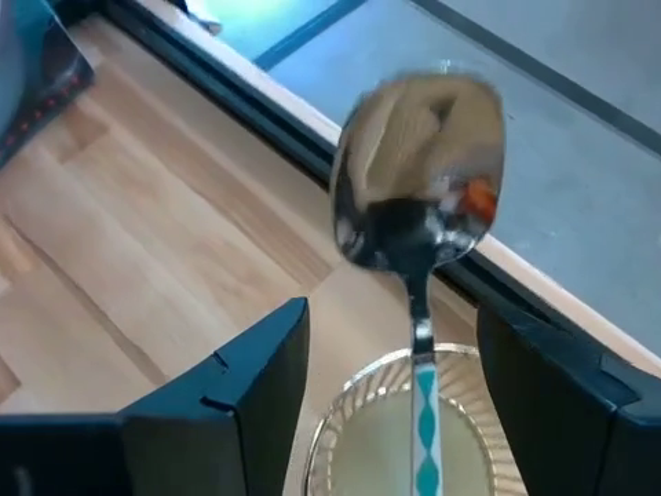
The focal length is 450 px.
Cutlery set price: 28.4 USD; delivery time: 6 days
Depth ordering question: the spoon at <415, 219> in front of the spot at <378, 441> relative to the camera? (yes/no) yes
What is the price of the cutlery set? The cutlery set costs 28.4 USD.
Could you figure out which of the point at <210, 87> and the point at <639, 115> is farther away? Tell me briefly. The point at <639, 115>, it's more distant.
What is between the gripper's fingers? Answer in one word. Spoon
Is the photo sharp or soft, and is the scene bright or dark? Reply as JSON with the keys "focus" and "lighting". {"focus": "soft", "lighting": "bright"}
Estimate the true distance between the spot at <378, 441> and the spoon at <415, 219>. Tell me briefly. Just about 14.1cm.
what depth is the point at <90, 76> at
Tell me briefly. 33.6cm or so.
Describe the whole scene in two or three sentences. A shiny metal spoon with a white and teal patterned handle stands upright between two dark gripper fingers, above a round ribbed dish or basket with a shiny rim. Below is a light wood surface with a dark-edged border, and a grey surface lies beyond it. Part of a dark object with small red marks shows at the upper left.
